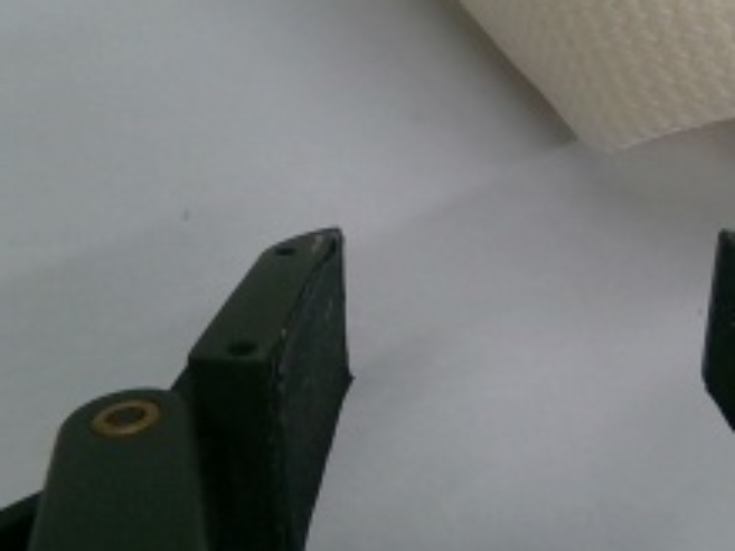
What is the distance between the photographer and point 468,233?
16.4cm

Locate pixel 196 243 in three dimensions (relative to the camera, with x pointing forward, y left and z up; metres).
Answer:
(0.153, 0.034, 0.006)

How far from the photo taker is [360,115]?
170 mm

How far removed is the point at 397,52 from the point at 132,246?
7.7cm

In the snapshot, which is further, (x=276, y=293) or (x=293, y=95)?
(x=293, y=95)

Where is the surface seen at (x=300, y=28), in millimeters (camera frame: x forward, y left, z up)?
(176, 15, 58)

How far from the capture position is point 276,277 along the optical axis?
9.2 cm

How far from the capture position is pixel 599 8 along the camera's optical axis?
0.140m

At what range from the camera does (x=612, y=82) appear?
0.146 meters

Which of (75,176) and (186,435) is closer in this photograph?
(186,435)

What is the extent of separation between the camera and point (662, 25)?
136 millimetres

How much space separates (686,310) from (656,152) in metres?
0.043

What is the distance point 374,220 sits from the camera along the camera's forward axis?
16.1cm

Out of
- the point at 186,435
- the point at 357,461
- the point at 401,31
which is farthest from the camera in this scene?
the point at 401,31

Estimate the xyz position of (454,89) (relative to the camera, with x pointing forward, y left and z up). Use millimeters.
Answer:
(177, -22, 46)

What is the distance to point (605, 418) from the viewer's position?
0.154m

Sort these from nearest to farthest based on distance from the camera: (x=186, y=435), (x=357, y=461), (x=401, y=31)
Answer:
(x=186, y=435)
(x=357, y=461)
(x=401, y=31)

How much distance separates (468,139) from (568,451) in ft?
0.248

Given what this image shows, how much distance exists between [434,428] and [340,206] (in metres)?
0.052

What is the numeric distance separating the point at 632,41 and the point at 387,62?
6.0 centimetres

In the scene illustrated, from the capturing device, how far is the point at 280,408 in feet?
0.246

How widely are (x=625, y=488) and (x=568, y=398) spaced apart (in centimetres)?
2.2
